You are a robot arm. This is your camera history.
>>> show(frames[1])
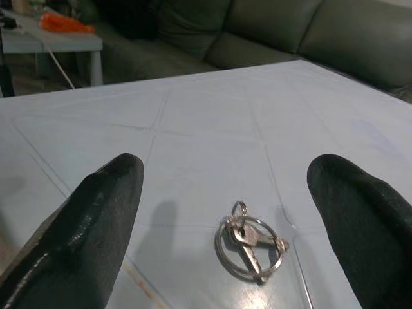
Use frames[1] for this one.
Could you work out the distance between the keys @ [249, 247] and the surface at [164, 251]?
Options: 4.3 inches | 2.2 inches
2.2 inches
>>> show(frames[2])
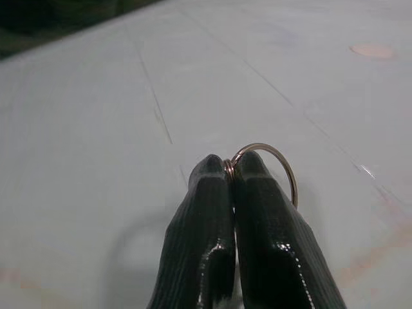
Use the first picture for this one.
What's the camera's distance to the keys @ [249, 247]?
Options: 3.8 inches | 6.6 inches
6.6 inches
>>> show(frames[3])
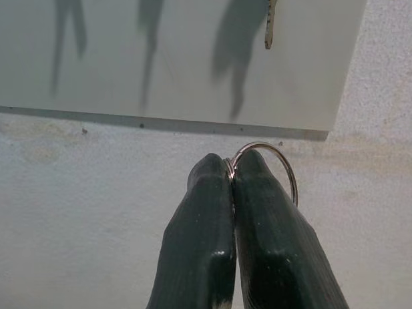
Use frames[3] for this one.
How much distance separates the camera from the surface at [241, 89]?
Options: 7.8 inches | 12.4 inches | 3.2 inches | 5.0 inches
7.8 inches
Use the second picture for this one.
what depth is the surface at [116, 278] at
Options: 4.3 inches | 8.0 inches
4.3 inches
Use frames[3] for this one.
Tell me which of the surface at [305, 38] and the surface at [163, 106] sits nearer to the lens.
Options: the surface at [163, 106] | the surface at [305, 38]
the surface at [305, 38]
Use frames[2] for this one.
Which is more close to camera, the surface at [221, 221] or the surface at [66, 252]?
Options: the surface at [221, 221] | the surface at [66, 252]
the surface at [221, 221]
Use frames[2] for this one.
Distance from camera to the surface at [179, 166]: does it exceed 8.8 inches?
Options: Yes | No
No
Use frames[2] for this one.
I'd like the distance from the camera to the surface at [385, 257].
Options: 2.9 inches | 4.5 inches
4.5 inches
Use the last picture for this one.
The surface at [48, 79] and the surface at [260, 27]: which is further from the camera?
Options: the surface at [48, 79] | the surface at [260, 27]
the surface at [48, 79]
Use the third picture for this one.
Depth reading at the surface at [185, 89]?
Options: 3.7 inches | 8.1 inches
8.1 inches
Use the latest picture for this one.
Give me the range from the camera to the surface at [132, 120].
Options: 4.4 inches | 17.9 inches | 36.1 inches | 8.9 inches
8.9 inches
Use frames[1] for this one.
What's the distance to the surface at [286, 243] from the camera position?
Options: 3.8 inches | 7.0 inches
7.0 inches
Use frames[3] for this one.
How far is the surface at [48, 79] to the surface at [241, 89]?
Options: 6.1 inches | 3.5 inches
6.1 inches
